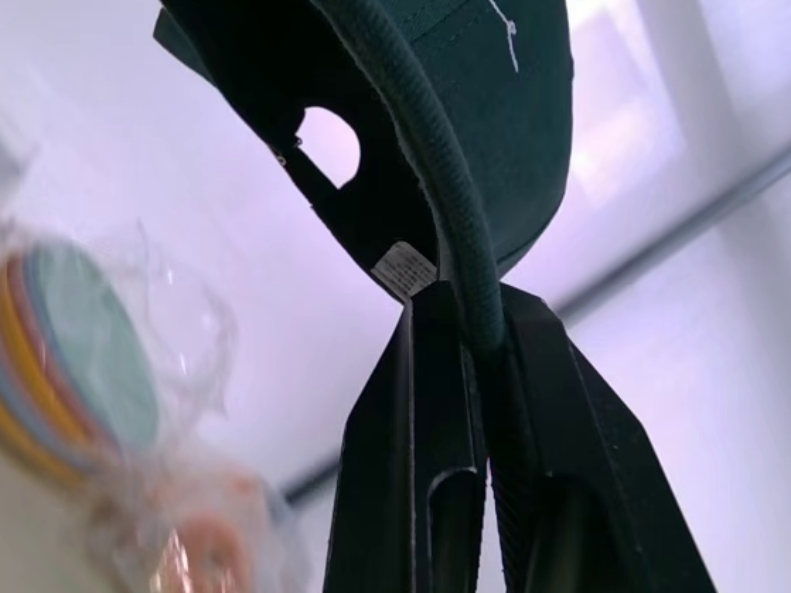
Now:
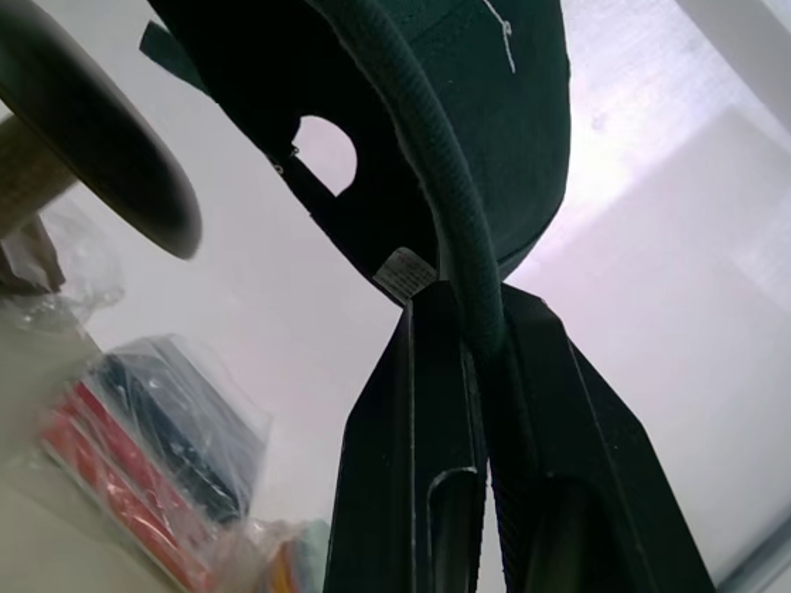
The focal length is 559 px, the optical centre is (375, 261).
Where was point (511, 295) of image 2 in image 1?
on the gripper
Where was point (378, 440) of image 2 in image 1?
on the gripper
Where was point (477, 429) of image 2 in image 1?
on the gripper
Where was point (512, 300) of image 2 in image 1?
on the gripper
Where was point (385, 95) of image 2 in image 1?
on the gripper
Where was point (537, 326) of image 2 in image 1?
on the gripper
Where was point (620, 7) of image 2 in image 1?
out of view
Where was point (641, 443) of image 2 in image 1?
on the gripper
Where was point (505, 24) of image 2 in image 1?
moved
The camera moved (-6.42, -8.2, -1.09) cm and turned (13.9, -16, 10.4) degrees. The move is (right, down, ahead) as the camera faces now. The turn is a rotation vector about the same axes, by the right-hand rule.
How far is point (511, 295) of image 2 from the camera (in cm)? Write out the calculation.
Same point in image 1: it moves with the camera, so can't triangulate
Depth by eye ≈ 8.2 cm
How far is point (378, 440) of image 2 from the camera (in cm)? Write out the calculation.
Same point in image 1: it moves with the camera, so can't triangulate
Depth by eye ≈ 6.4 cm
